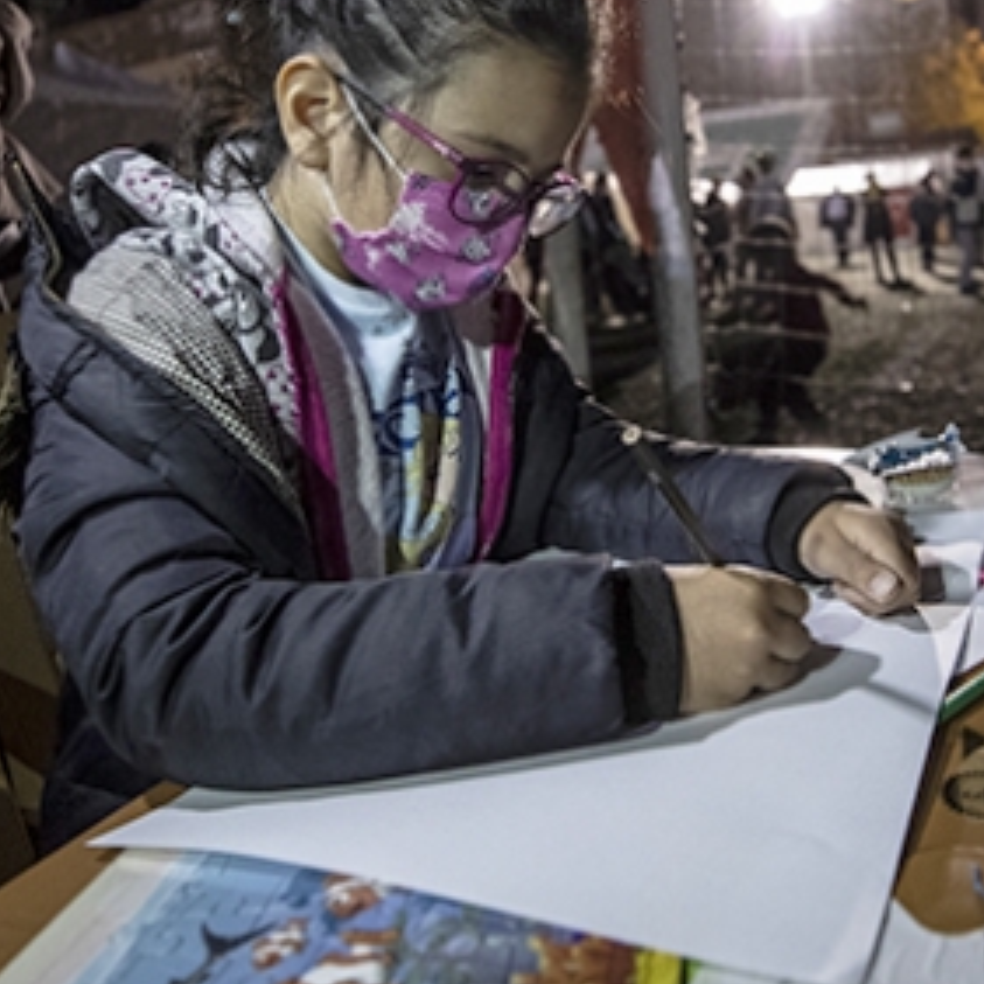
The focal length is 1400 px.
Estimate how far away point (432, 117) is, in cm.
68.2
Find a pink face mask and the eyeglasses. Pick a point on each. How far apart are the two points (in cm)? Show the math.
Pink face mask: at (449, 222), depth ≈ 69.8 cm
Eyeglasses: at (488, 180), depth ≈ 68.9 cm
Difference in the image plane ≈ 2.8 cm
Depth difference = 69.8 - 68.9 = 0.9 cm
Distance = sqrt(difference in the image plane^2 + depth difference^2) = sqrt(2.8^2 + 0.9^2) = 2.9 cm
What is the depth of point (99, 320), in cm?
61.0
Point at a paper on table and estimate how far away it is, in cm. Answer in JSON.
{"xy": [656, 817], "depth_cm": 49.0}
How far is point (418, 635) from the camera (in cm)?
52.0
